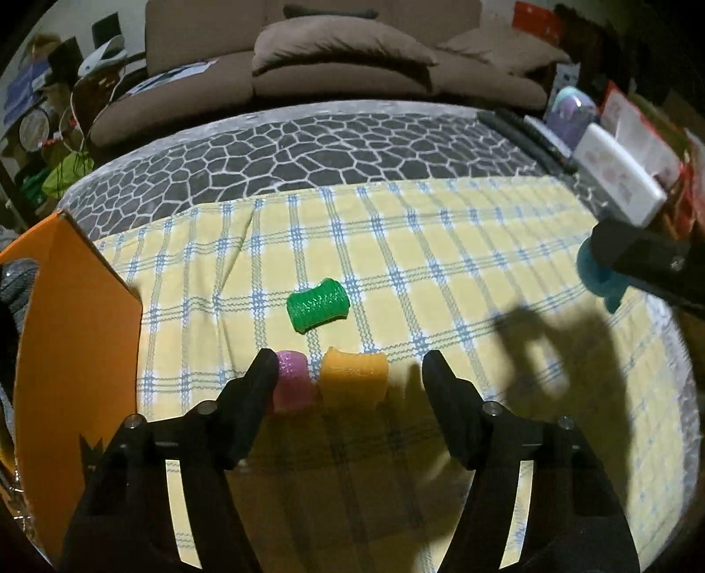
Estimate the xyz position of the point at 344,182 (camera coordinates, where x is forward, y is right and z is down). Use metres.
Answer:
(0.224, -0.005, -0.088)

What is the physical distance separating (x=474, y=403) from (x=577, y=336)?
152 mm

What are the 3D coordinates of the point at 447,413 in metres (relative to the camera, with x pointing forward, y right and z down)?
(0.078, 0.032, 0.043)

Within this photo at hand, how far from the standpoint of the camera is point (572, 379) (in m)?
0.133

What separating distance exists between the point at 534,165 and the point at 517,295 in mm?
242

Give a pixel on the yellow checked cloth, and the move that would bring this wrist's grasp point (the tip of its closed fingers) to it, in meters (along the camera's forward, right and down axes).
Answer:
(462, 247), offset (0.059, 0.084, -0.062)

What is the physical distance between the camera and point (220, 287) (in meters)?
0.158

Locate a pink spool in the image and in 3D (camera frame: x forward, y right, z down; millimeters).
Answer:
(291,381), at (119, -28, 45)

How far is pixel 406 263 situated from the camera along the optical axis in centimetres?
17.8

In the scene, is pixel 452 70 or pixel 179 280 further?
pixel 452 70

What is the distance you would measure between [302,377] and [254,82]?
809mm

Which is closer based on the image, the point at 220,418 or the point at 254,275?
the point at 220,418

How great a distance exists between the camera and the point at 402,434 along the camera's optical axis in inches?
4.76

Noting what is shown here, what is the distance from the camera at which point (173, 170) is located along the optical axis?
23.7 cm

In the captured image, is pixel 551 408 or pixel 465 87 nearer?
pixel 551 408

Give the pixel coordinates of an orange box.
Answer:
[75,335]

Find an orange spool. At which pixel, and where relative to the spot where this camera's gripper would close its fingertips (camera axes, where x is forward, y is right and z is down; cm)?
(353, 378), offset (-1.4, 0.2, 0.7)

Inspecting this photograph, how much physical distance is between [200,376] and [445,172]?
26.6 centimetres

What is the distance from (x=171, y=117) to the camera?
0.556 meters

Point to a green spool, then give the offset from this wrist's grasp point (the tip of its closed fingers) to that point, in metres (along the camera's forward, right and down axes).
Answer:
(317, 305), offset (0.011, -0.017, -0.024)

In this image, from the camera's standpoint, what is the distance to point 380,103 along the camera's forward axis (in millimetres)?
341

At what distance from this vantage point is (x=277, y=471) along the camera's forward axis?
107 millimetres
